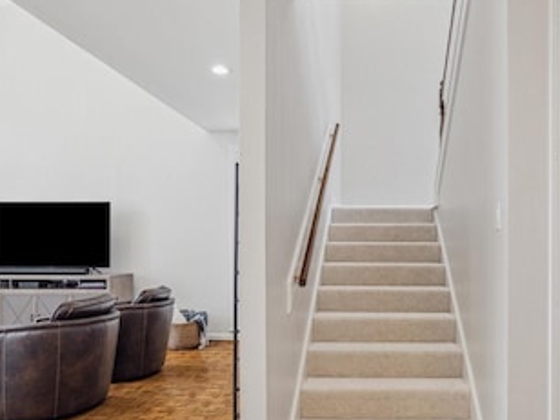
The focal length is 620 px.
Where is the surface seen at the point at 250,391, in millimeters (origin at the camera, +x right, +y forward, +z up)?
(-125, 2654, -789)

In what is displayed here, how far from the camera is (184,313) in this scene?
24.1 ft

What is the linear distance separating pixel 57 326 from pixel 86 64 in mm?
4865

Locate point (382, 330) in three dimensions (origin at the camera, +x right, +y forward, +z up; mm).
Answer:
(656, 3824, -765)

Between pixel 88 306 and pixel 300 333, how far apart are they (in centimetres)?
175

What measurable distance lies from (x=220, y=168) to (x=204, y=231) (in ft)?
2.66

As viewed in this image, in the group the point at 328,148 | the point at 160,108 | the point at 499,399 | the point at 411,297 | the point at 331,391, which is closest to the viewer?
the point at 499,399

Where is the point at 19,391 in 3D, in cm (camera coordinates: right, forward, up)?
(-166, 417, -119)

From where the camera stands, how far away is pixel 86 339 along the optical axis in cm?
439

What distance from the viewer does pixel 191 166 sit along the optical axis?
313 inches

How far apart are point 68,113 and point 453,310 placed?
608 centimetres

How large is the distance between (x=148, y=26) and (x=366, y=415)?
2.91 m

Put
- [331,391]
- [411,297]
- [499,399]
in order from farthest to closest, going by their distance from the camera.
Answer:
[411,297]
[331,391]
[499,399]

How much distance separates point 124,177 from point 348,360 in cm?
525

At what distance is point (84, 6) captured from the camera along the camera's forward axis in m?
4.09

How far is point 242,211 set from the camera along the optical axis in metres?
2.76

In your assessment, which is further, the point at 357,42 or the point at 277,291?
the point at 357,42

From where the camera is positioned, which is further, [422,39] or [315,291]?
[422,39]

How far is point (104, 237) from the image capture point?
775 centimetres

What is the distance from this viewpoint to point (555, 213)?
2.43 metres

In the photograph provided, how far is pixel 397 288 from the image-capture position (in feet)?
13.8

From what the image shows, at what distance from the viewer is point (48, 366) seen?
4.19 metres

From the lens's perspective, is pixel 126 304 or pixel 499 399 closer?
pixel 499 399
